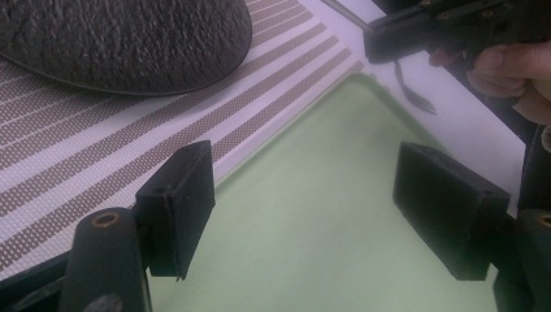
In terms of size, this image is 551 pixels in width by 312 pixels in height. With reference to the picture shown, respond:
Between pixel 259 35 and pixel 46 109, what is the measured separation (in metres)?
0.198

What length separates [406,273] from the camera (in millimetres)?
224

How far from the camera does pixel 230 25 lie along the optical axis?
0.828 ft

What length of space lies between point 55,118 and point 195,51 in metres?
0.109

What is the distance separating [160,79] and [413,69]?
1.162ft

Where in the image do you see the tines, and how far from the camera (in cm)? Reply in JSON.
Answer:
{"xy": [417, 98], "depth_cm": 36.8}

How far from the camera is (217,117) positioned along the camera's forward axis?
222mm

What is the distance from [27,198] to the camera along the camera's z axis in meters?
0.147

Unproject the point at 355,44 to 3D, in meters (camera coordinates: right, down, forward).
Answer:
(0.106, -0.144, 0.365)

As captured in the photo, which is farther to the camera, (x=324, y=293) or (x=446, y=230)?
(x=324, y=293)

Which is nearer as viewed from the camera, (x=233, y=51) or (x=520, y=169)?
(x=233, y=51)

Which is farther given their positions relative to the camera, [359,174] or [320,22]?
[320,22]

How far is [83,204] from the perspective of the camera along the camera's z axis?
156 millimetres

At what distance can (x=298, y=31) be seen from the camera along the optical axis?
324 mm

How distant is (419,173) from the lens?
0.090 meters

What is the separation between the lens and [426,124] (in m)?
0.348

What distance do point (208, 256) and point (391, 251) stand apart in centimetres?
14.9

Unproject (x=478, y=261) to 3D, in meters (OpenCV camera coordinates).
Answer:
(0.054, 0.028, 0.074)
